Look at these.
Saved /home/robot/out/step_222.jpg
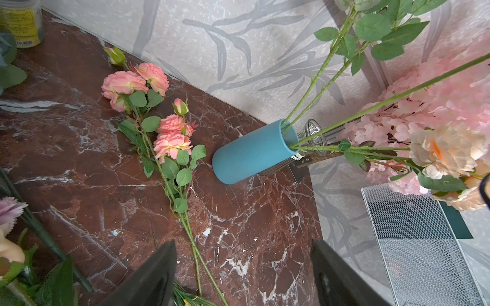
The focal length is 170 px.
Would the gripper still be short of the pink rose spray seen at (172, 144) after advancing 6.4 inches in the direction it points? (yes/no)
Yes.

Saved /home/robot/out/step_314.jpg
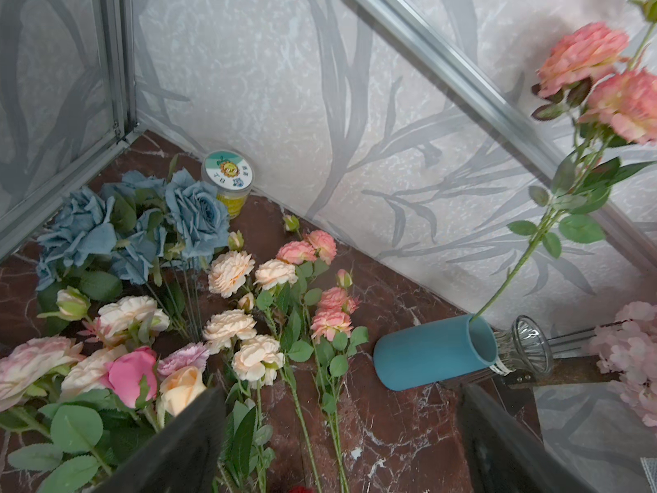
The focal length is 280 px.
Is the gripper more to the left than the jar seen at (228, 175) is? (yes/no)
No.

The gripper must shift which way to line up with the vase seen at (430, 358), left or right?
Right for the vase seen at (430, 358).

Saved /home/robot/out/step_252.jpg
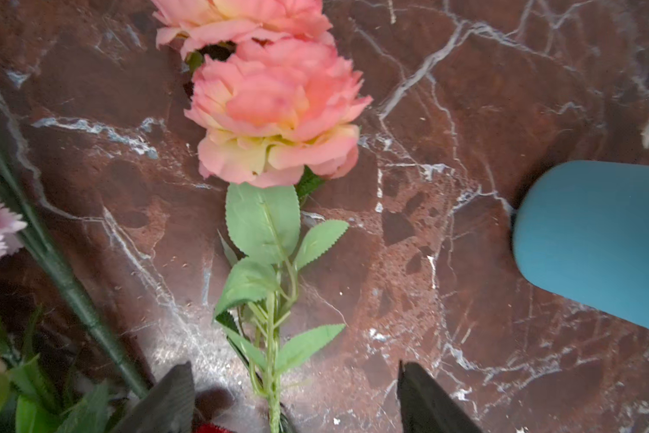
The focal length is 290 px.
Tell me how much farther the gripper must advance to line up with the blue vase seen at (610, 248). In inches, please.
About 3.4 inches.

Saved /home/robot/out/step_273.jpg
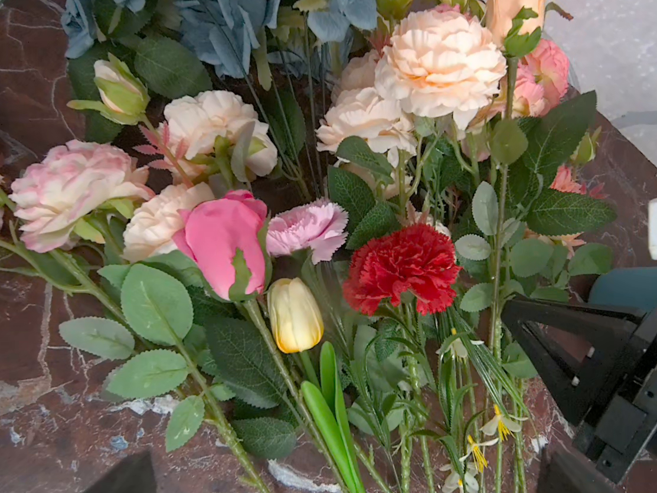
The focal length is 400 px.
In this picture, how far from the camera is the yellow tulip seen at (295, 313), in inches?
Roughly 9.3 inches from the viewpoint.

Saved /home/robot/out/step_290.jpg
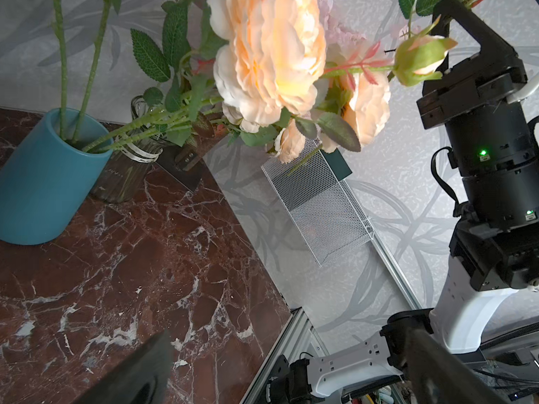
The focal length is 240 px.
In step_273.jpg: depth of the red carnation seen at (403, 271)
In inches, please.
Close to 9.1 inches.

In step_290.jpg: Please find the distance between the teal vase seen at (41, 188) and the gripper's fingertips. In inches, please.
15.4 inches from the fingertips.

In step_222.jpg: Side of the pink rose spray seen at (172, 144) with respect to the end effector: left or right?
That's left.

